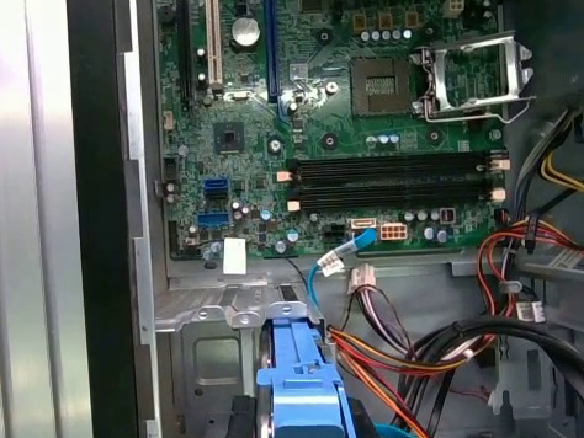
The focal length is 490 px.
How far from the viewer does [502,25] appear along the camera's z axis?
0.363 m

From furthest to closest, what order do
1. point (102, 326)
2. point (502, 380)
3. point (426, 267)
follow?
1. point (426, 267)
2. point (502, 380)
3. point (102, 326)

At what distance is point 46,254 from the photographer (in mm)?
359

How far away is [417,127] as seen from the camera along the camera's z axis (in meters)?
0.361

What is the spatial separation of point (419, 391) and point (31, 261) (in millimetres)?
296

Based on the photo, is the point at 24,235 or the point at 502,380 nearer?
the point at 502,380

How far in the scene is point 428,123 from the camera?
0.362 m

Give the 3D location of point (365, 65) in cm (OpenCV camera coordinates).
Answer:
(5.2, -11.0, 35.7)

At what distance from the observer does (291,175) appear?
1.118ft

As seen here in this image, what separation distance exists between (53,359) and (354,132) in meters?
0.285

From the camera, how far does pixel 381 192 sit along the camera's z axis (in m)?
0.352

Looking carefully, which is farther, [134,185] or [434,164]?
[434,164]

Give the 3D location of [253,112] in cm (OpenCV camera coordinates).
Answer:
(-2.8, -7.7, 35.4)

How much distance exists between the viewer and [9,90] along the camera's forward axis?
1.176 feet

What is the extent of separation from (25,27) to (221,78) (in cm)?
16.2

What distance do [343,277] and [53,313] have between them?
0.732ft

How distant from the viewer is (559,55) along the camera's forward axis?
12.16 inches

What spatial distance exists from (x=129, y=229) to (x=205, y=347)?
191mm

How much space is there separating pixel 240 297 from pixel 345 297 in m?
0.116

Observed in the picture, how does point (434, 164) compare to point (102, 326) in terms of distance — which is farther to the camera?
point (434, 164)

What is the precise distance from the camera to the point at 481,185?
356mm

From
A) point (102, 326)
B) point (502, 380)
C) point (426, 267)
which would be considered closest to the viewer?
point (102, 326)

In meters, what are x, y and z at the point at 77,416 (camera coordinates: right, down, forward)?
(-0.166, 0.153, 0.359)
